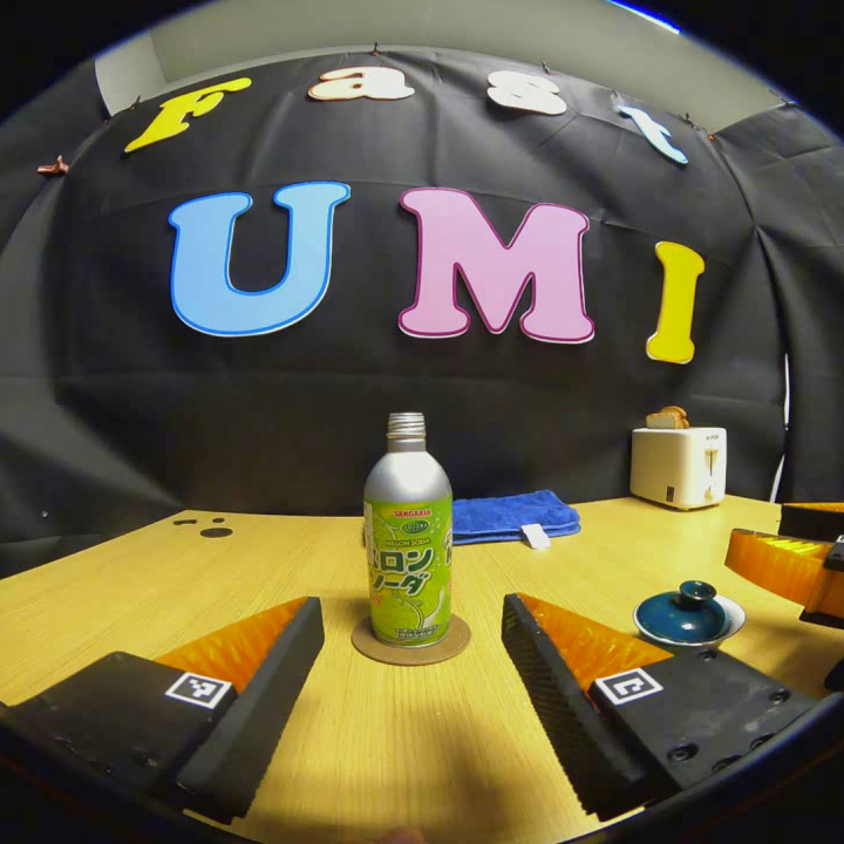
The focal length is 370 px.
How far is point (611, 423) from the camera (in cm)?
69.2
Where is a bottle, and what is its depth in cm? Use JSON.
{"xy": [408, 539], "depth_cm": 24.5}
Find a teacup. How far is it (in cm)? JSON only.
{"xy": [688, 618], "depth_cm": 15.6}
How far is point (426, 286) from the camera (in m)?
0.58
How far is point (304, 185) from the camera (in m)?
0.52
